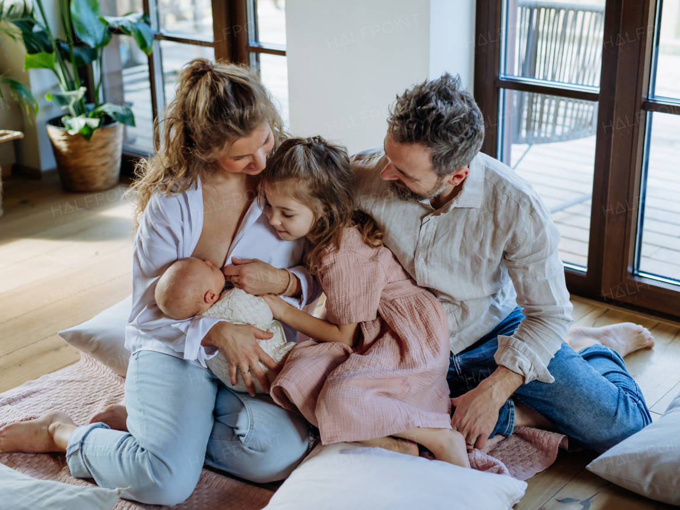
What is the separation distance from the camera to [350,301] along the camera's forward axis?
1.63 meters

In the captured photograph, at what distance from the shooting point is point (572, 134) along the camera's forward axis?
249 cm

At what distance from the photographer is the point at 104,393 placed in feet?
6.76

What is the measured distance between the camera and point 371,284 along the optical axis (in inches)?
64.3

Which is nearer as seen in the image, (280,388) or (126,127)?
(280,388)

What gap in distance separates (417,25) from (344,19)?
32cm

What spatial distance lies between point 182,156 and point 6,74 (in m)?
2.73

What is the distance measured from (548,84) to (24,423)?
1.90 m

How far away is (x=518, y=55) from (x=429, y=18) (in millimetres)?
363

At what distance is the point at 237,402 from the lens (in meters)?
1.68

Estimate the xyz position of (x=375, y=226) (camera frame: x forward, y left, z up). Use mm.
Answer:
(1711, -84, 67)

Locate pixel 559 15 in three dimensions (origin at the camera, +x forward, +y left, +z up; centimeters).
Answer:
(237, -72, 78)

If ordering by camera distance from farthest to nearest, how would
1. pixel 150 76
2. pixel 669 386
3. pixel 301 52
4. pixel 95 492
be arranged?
pixel 150 76
pixel 301 52
pixel 669 386
pixel 95 492

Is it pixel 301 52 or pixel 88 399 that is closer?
pixel 88 399

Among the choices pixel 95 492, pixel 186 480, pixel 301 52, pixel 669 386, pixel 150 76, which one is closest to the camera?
pixel 95 492

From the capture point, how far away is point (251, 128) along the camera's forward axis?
5.07 ft

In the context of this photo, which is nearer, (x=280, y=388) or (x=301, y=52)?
(x=280, y=388)

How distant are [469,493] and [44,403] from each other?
4.05ft

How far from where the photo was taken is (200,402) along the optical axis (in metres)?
1.64

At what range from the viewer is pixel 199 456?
1.62 metres

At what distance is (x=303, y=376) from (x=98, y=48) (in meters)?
2.66

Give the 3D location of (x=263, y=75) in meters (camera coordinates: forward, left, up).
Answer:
(3.24, 0.35, 0.81)

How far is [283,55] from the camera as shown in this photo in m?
3.08
